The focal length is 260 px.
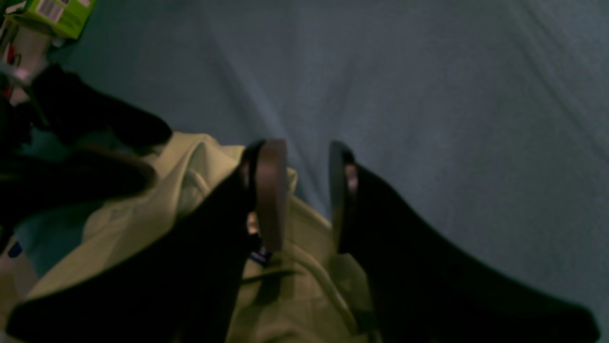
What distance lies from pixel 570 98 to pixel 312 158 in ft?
0.417

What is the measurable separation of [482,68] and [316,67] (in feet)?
0.319

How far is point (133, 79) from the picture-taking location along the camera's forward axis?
0.297 meters

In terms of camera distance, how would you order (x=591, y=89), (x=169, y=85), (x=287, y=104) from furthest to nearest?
(x=169, y=85)
(x=287, y=104)
(x=591, y=89)

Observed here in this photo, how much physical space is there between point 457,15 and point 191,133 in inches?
8.33

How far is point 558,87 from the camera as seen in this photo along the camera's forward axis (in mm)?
116

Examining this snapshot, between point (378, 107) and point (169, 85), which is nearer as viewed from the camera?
point (378, 107)

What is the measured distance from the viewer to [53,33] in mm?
400

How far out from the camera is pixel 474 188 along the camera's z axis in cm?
12.4

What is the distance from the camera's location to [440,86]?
0.458ft

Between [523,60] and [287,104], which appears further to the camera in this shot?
[287,104]

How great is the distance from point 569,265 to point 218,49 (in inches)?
10.64

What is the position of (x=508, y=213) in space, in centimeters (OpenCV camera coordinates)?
(9.1, 1.8, 11.6)

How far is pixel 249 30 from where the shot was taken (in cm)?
22.0

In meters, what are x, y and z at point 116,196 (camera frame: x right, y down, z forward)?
(-0.137, 0.017, 0.189)

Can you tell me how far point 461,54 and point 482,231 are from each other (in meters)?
0.092

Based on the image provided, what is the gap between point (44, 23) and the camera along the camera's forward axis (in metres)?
0.375

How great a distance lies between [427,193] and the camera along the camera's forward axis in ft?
0.436

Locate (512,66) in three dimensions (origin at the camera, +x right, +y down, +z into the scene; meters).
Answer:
(0.101, -0.051, 0.126)

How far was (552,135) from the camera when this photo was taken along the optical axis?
0.114 m

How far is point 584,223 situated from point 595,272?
0.019 metres

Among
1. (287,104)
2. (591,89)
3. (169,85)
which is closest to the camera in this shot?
(591,89)
